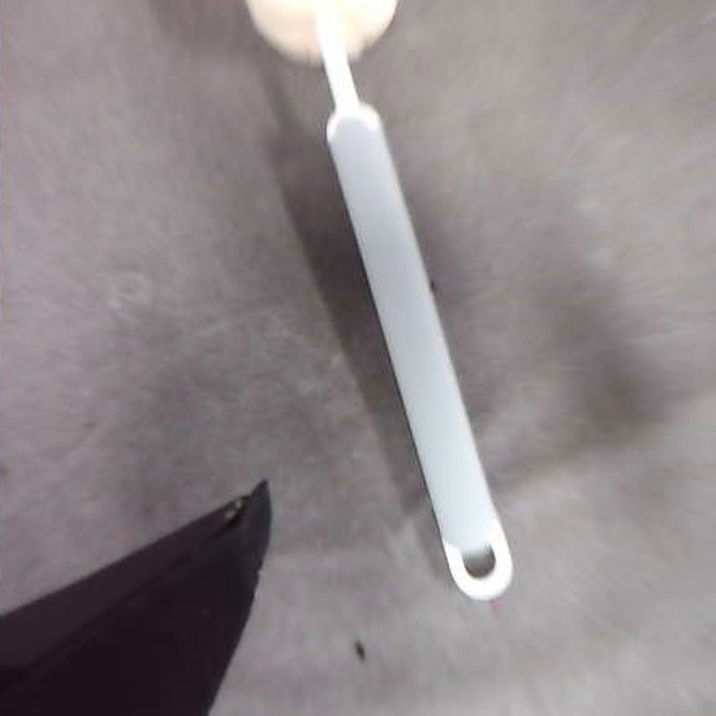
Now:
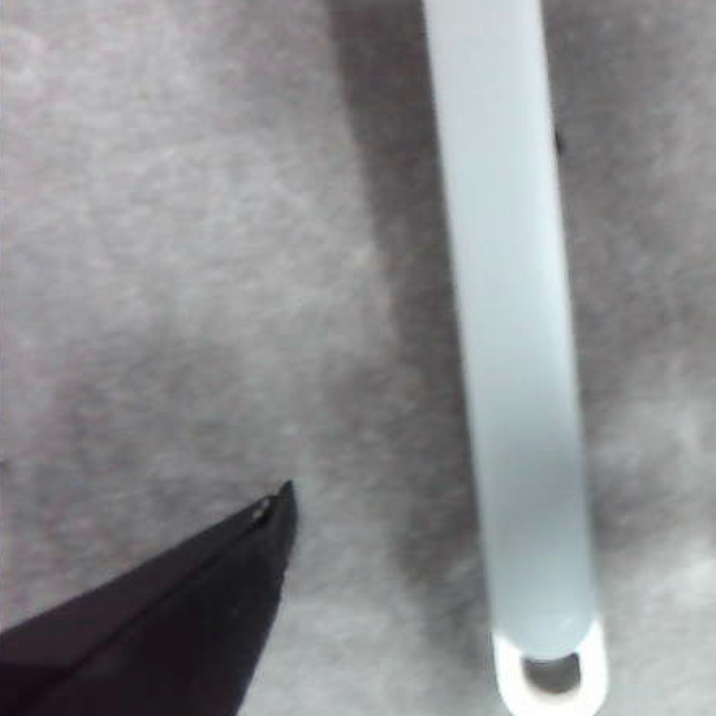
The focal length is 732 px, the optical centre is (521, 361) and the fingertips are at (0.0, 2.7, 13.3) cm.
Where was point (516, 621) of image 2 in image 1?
[455, 533]
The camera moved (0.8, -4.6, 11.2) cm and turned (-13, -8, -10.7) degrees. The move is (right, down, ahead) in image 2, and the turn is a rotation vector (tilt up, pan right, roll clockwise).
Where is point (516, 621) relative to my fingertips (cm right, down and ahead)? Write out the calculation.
Match in image 1: (455, 533)
Lens distortion: small
Without the rotation = (455, 533) rotated by (13, 8, 10.7) degrees = (543, 359)
Parallax in y = 359 - 621 = -262 px
Pixels from centre = 359 - 361 = -2 px
Depth = (focal length * move down - pixels from centre * move ahead) / parallax = (732 * (-4.6) - (-2) * 11.2) / (-262) = (-3367.2 - (-22.4)) / (-262) = -3344.8 / (-262) = 12.8 cm
Right of the camera = (x - centre x) * depth / focal length = (516 - 521) * 12.8 / 732 = -0.1 cm
Down from the camera = (y - centre y) * depth / focal length = (621 - 361) * 12.8 / 732 = 4.5 cm
From the fingertips = (right, down, depth) - fingertips = (-0.1, 4.5, 12.8) - (0.0, 2.7, 13.3) = (-0.1, 1.8, -0.5) cm
Between the fingers? maybe
